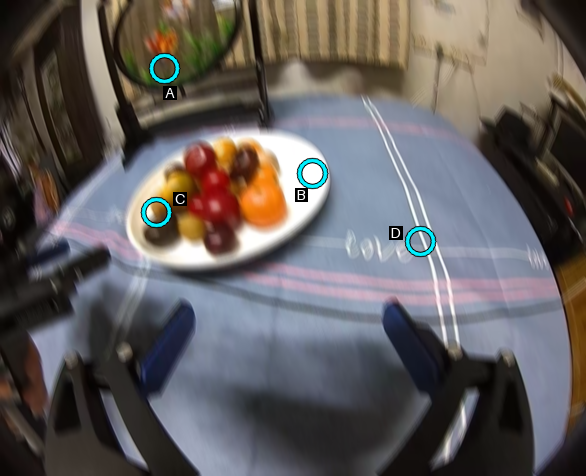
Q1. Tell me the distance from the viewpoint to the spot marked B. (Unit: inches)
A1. ~10.2 inches

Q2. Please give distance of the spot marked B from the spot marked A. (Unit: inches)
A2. ~15.7 inches

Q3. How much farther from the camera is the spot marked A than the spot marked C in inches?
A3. ~2.8 inches

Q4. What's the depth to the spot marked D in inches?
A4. ~7.9 inches

